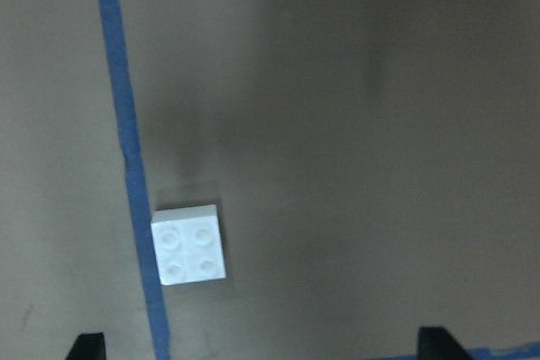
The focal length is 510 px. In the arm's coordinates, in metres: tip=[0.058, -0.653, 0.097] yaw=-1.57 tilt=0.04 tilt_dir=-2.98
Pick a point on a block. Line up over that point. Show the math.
Block: at (190, 246)
Where the gripper would land: (242, 239)
Error right in the image ≈ -0.026 m
Error up in the image ≈ 0.004 m
Image right, in the arm's axes = (cos(yaw), sin(yaw)) = (cos(-1.57), sin(-1.57)) = (0.001, -1.000)
Image up, in the arm's axes = (-sin(yaw), cos(yaw)) = (1.000, 0.001)
Move = error right × image right + error up × image up = -0.026 × (0.001, -1.000) + 0.004 × (1.000, 0.001) = (0.004, 0.026) m
Goal = tip + move = (0.058, -0.653) + (0.004, 0.026) = (0.062, -0.627) m
Distance to move = √(0.004² + 0.026²) = 0.026 m
Lined up before moving (within 0.02 m)? 0.026 ≥ 0.02, so no
